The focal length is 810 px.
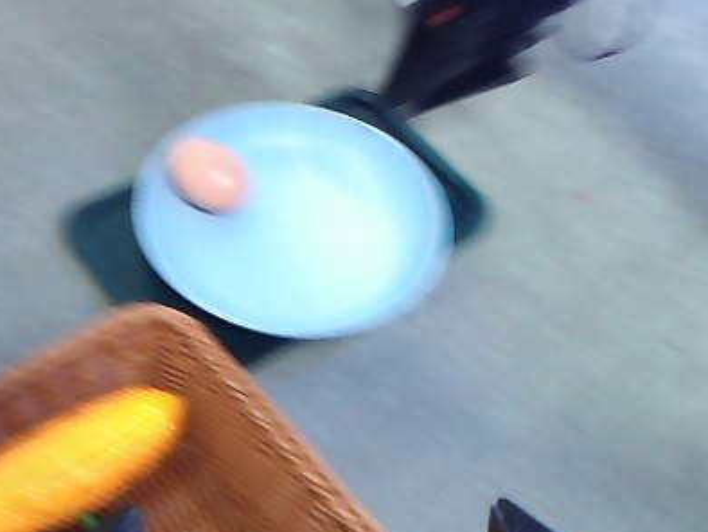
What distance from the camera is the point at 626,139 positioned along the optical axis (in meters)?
0.697

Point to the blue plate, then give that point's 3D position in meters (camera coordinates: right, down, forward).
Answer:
(324, 238), at (-0.021, -0.020, 0.579)

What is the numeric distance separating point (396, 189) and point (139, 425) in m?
0.274

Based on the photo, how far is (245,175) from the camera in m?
0.566

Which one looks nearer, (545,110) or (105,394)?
(105,394)

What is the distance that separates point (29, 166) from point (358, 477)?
12.82 inches

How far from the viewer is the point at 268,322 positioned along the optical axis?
52.0 cm

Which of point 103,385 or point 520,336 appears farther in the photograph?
point 520,336

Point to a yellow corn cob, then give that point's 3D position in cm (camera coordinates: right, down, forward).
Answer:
(53, 477), at (-14.7, 10.3, 38.9)

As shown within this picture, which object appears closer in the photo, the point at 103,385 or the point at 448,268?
the point at 103,385

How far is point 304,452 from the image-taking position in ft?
1.345

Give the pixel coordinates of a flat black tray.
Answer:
(99, 230)

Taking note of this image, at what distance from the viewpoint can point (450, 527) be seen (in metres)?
0.462

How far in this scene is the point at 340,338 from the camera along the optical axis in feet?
1.745

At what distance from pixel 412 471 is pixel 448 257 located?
0.171m

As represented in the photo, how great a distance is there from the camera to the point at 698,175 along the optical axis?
2.240 feet

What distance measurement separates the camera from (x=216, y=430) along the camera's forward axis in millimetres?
439

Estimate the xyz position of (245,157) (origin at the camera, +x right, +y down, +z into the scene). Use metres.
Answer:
(-0.080, -0.080, 0.608)

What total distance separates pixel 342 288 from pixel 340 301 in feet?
0.036

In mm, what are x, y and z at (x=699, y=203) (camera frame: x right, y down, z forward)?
(273, -48, 662)

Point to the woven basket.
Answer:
[268, 527]

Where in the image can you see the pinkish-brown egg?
(207, 173)
